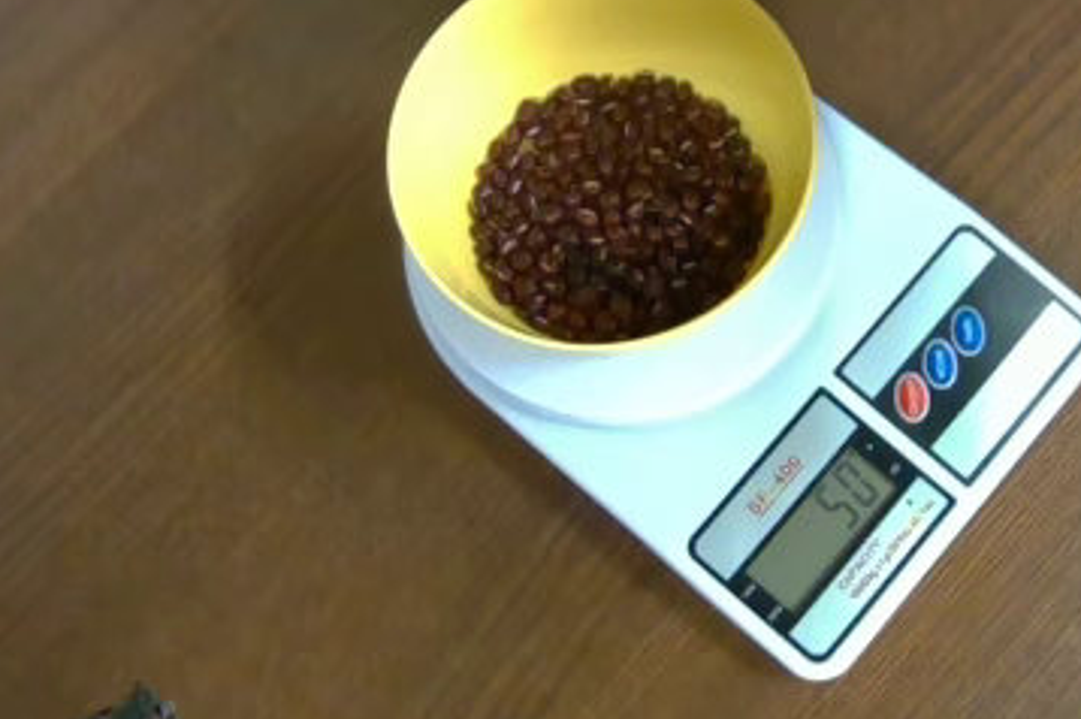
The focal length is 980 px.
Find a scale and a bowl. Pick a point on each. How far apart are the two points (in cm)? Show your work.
Scale: at (801, 442), depth ≈ 31.1 cm
Bowl: at (620, 13), depth ≈ 29.7 cm
Offset across the image ≈ 14.2 cm
Depth offset = 31.1 - 29.7 = 1.4 cm
Distance = √(offset across the image² + depth offset²) = √(14.2² + 1.4²) = 14.3 cm
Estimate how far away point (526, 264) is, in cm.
30.6
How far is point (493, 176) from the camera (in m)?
0.31
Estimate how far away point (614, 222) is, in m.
0.30
